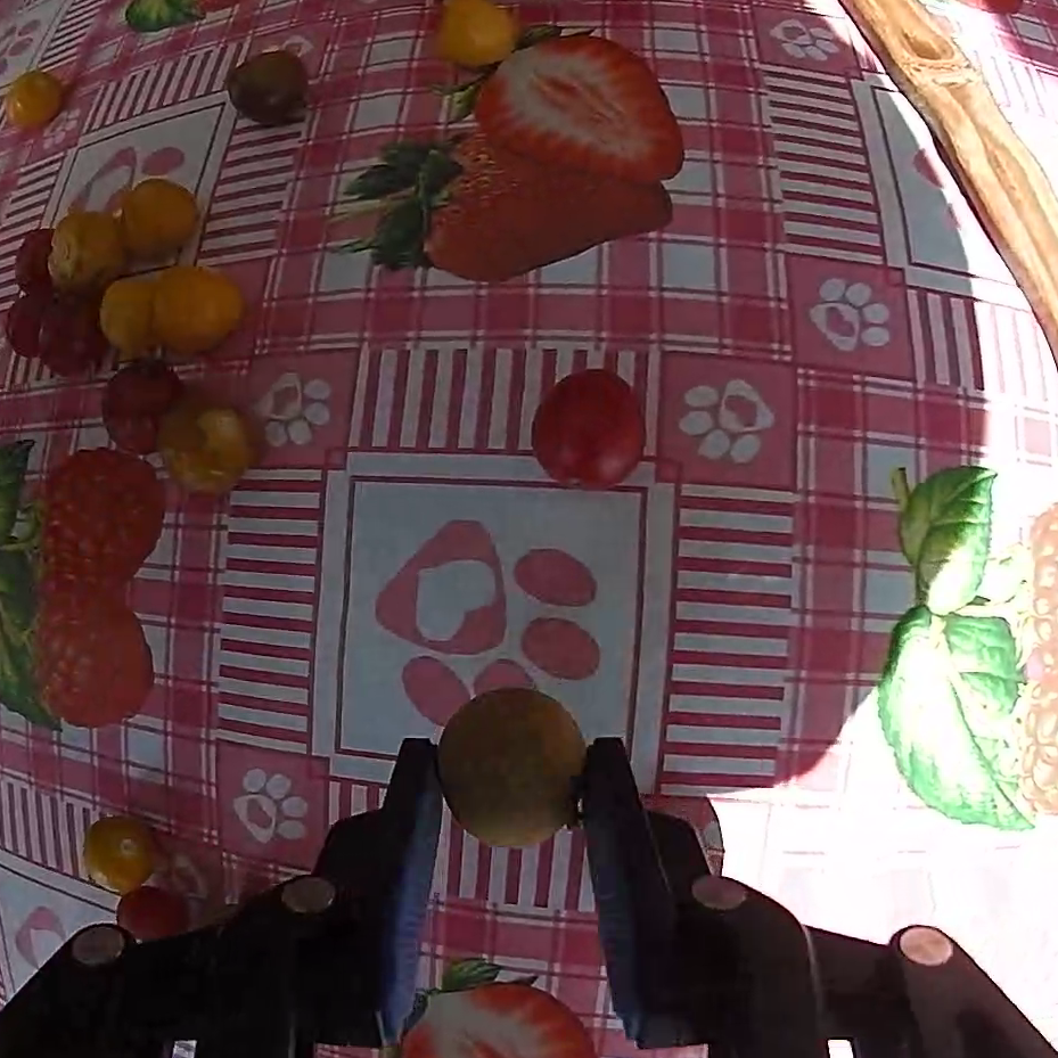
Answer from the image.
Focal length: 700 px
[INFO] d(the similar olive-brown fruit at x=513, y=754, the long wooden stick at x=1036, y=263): 16.8 cm
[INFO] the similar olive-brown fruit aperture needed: 2.4 cm
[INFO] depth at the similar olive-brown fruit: 11.1 cm
